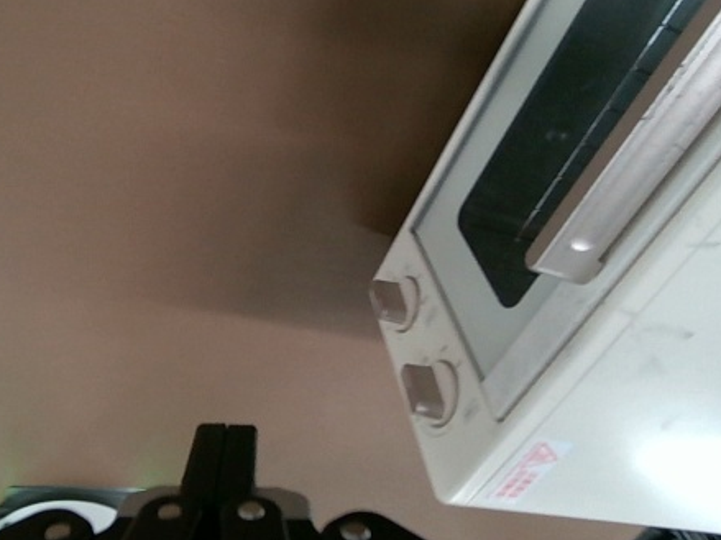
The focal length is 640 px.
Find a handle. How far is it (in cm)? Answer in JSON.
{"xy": [661, 141], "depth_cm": 22.7}
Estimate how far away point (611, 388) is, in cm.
28.1
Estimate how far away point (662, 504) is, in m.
0.354
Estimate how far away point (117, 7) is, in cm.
36.0
